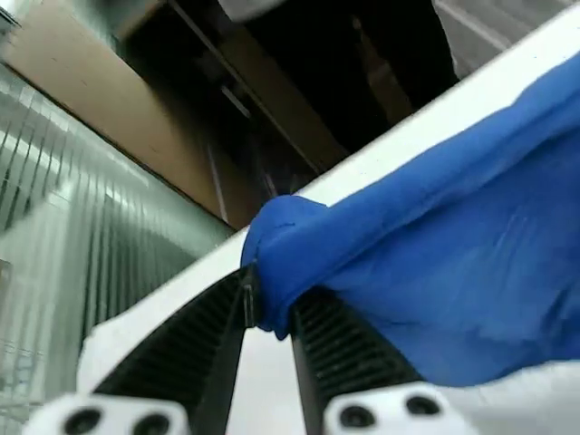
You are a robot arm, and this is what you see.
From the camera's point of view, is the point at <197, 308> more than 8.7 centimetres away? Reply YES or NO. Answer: YES
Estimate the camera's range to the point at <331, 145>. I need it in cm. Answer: The depth is 143.3 centimetres.
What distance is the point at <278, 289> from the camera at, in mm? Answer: The depth is 122 millimetres.
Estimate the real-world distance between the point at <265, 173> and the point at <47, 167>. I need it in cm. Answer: I'd say 94.4 centimetres.
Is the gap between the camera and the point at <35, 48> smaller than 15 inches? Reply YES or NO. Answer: NO
